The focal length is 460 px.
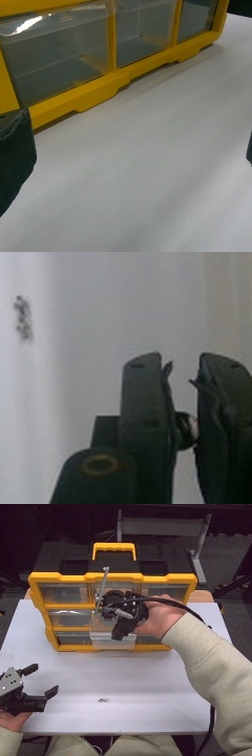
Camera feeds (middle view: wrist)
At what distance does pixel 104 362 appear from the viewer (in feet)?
1.03

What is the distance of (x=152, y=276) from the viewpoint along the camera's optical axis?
311 mm

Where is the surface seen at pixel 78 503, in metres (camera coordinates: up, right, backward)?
(-0.018, -0.007, -0.065)

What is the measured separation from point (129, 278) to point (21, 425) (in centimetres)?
12.5

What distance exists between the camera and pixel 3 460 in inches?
12.60

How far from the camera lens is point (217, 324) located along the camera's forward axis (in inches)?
12.21

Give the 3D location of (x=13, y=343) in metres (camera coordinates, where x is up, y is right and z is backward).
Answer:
(0.024, -0.076, -0.313)

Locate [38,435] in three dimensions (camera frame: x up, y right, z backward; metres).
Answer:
(-0.040, -0.060, -0.319)

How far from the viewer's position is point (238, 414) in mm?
84

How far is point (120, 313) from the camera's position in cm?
31.3

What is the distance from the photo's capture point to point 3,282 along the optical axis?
1.015 ft

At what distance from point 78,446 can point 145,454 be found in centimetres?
24.4

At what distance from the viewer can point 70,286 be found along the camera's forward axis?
31.0 cm

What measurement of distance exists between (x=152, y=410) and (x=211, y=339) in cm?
23.5

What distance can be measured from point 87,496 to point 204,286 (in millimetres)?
265

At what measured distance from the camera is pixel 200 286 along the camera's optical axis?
1.023 feet

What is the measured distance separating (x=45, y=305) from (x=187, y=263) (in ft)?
0.34
